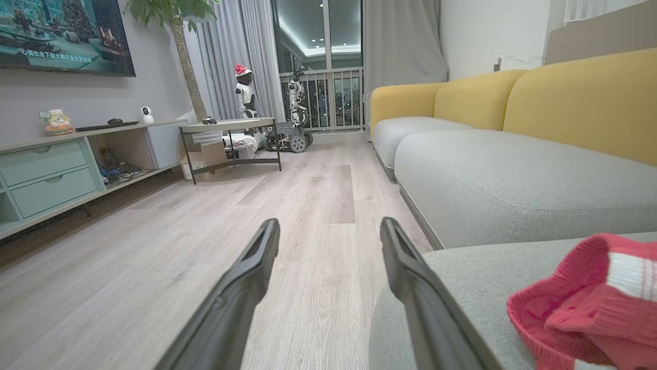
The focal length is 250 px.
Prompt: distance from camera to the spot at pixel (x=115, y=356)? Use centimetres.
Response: 62.5 cm

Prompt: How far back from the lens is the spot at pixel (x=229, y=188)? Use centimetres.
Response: 198.1 cm

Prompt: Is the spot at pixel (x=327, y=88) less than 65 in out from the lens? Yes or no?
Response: No

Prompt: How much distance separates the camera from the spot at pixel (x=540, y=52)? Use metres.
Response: 1.589 m

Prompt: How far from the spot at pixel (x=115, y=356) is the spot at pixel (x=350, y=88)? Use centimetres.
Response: 382.4 cm

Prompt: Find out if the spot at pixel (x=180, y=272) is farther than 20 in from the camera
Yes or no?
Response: Yes

